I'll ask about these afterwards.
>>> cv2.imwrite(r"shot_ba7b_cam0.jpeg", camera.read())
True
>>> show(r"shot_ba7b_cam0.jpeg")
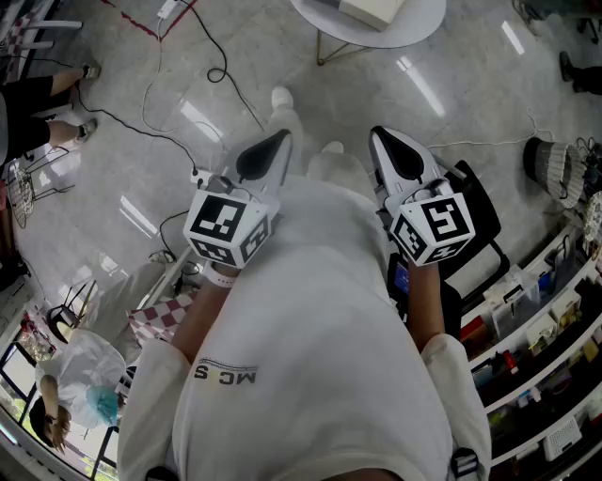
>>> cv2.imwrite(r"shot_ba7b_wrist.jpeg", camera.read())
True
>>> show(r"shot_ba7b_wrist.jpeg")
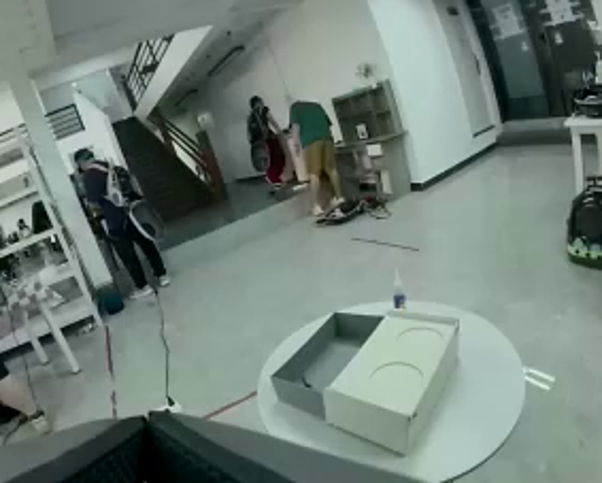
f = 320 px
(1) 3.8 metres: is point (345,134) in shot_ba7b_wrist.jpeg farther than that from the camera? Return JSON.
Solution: {"result": true}
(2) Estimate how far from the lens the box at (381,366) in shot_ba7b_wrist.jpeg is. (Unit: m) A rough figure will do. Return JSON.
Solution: {"result_m": 0.6}
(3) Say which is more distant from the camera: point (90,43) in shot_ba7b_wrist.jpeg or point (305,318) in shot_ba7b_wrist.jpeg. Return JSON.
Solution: {"result": "point (90,43) in shot_ba7b_wrist.jpeg"}
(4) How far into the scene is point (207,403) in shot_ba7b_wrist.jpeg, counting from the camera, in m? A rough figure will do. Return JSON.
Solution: {"result_m": 1.6}
